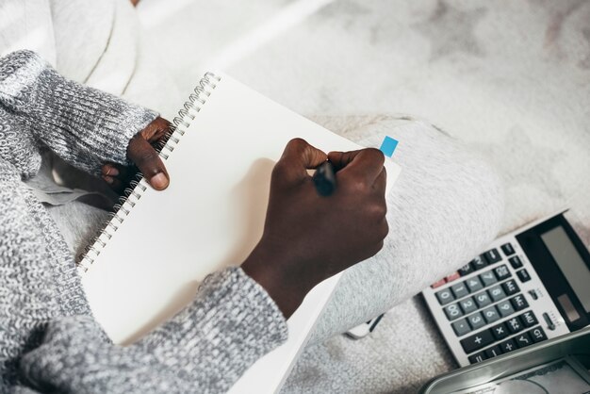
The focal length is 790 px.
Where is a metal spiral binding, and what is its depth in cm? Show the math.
Location: (140, 182)
Endpoints: (80, 270), (214, 74)
Size in pixels = sqrt((214 - 80)^2 + (270 - 74)^2) = 237 px
Actual size ≈ 20.8 cm
Distance = focal length * actual size / size in pixels = 790 * 20.8 / 237 = 69.3 cm
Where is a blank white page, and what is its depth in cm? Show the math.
Location: (204, 221)
Endpoints: (124, 343), (274, 103)
Size in pixels = sqrt((274 - 124)^2 + (343 - 103)^2) = 283 px
Actual size ≈ 24.1 cm
Distance = focal length * actual size / size in pixels = 790 * 24.1 / 283 = 67.3 cm
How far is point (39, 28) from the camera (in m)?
0.785
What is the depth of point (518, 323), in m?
0.862
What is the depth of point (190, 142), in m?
0.696
